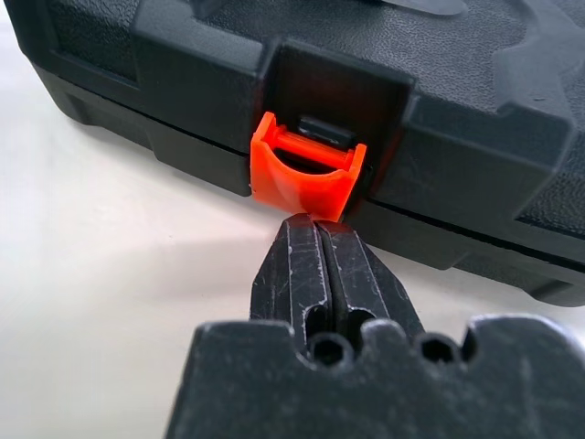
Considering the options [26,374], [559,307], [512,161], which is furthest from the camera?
[559,307]

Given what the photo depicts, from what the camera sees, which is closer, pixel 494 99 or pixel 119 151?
pixel 494 99

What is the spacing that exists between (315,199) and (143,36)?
6.1cm

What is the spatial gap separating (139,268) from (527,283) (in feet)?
0.420

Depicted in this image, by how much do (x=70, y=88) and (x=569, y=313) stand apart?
0.189 m

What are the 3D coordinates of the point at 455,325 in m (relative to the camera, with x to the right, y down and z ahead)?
(0.055, 0.035, 0.117)

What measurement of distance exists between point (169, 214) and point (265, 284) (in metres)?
0.077

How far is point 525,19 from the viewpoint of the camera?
0.112 m

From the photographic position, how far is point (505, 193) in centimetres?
8.5

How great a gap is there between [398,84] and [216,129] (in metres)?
0.051

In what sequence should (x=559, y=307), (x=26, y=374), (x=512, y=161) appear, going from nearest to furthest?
(x=512, y=161) < (x=26, y=374) < (x=559, y=307)

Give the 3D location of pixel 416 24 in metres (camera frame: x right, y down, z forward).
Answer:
(0.036, -0.055, 0.100)

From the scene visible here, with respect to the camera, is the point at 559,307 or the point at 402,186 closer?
the point at 402,186

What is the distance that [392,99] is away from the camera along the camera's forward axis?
85 millimetres

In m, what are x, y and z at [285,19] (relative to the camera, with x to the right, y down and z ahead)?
(0.000, -0.052, 0.093)

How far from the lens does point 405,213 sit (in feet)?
0.329

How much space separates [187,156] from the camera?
12.3cm

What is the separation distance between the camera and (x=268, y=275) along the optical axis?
0.231ft

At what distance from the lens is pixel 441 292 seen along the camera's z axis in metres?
0.121

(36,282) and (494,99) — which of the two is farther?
(36,282)

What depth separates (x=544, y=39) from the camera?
0.337ft

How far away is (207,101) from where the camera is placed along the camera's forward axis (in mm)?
96
